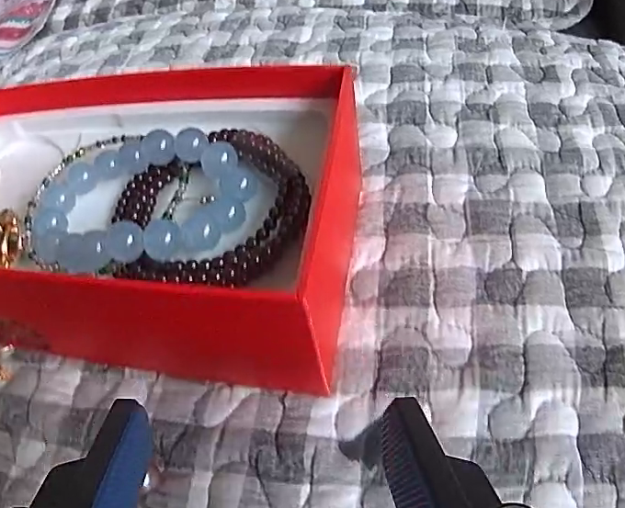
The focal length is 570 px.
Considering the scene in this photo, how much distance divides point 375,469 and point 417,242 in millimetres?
85

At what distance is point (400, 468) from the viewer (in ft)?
0.342

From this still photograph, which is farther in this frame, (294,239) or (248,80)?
(248,80)

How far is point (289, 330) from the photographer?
0.463 feet

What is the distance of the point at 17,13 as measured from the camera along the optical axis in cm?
43.3

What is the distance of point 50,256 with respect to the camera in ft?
0.547

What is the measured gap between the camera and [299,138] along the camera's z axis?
18.4 centimetres

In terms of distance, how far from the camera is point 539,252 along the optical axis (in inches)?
7.67

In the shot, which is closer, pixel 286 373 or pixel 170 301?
pixel 170 301

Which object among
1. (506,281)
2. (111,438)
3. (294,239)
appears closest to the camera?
(111,438)

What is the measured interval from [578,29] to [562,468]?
0.970ft

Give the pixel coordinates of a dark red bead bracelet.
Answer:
(278, 219)

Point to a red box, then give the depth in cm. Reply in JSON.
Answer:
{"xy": [140, 324], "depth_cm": 15.6}

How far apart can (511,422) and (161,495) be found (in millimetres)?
109

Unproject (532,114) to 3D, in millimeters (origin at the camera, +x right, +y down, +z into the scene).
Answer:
(101, -64, 239)

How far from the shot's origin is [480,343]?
17.7 cm

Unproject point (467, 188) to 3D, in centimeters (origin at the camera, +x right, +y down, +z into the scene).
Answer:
(6.2, -2.6, 21.8)

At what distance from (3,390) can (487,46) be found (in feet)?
0.925

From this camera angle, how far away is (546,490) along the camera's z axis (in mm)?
143

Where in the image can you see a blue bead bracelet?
(140, 209)
